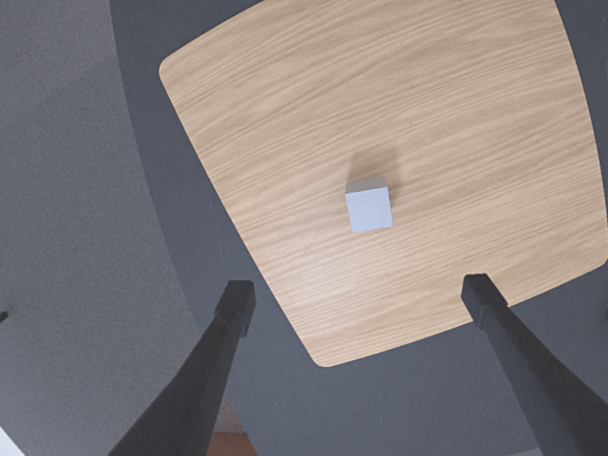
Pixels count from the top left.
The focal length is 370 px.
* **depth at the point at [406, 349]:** 18 in.
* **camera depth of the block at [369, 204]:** 13 in.
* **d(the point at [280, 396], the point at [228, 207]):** 12 in.
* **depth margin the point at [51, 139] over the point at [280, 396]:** 37 in.
